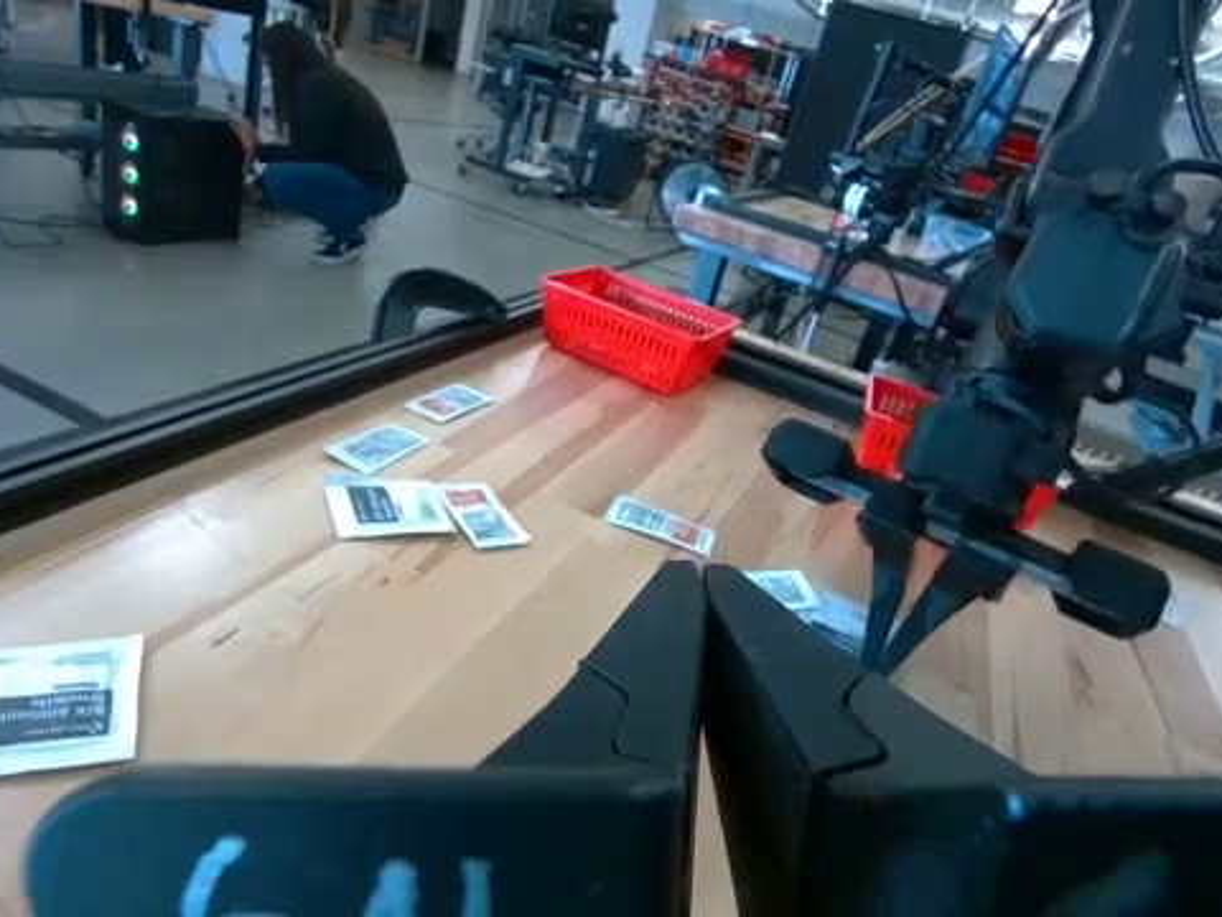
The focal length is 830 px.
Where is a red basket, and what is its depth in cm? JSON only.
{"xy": [619, 322], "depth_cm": 66.0}
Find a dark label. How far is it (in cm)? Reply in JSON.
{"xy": [14, 722], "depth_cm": 25.1}
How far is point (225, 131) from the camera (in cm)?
293.6
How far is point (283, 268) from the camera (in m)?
2.94
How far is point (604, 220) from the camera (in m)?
3.96
